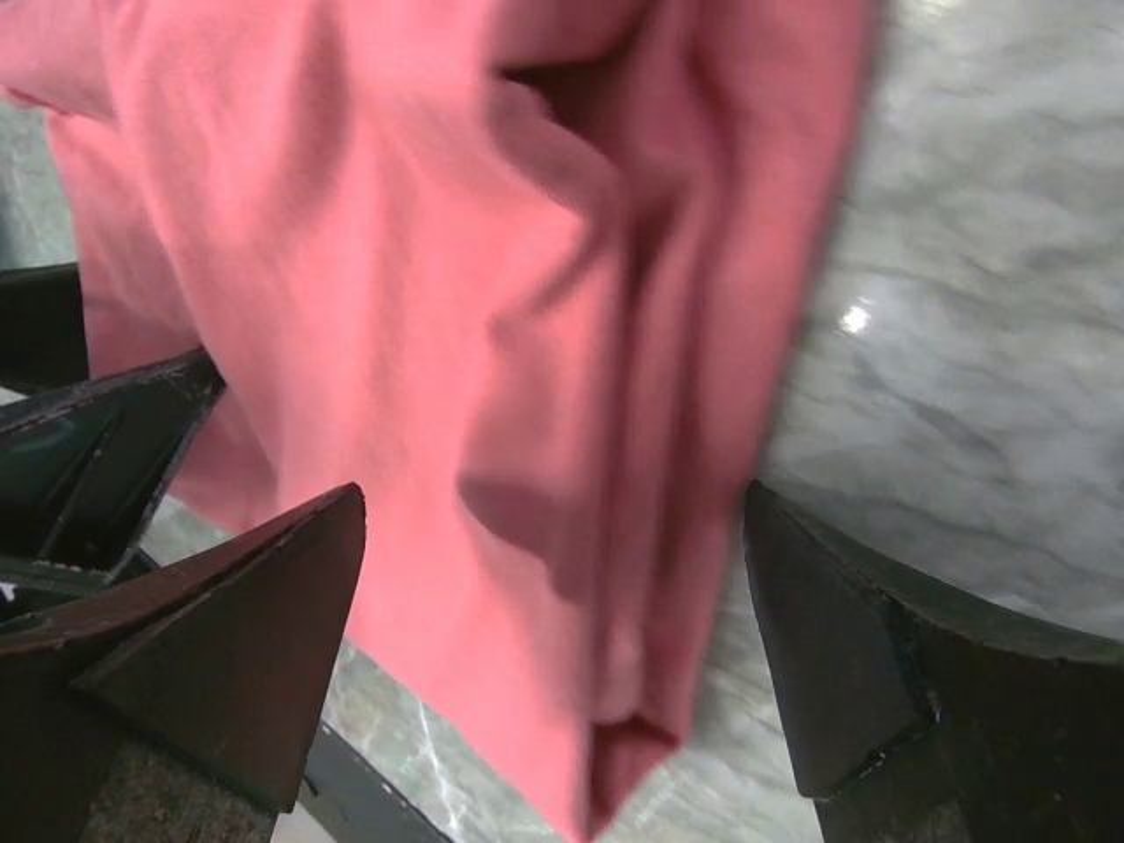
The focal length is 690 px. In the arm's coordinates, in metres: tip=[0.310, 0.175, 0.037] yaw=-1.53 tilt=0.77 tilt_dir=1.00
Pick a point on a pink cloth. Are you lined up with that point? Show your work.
Pink cloth: pixel (485, 246)
Where the gripper would land if lowered vertically: (551, 503)
Gap right in the picture ≈ -0.016 m
Gap up in the picture ≈ 0.053 m
Picture right, in the arm's axes = (cos(yaw), sin(yaw)) = (cos(-1.53), sin(-1.53)) = (0.041, -0.999)
Picture up, in the arm's axes = (-sin(yaw), cos(yaw)) = (0.999, 0.041)
Move = gap right × picture right + gap up × picture up = -0.016 × (0.041, -0.999) + 0.053 × (0.999, 0.041) = (0.052, 0.018) m
New position = tip + move = (0.310, 0.175) + (0.052, 0.018) = (0.362, 0.193) m
Distance to move = √(0.052² + 0.018²) = 0.055 m
Lined up (within 0.02 m)? 0.055 ≥ 0.02, so no
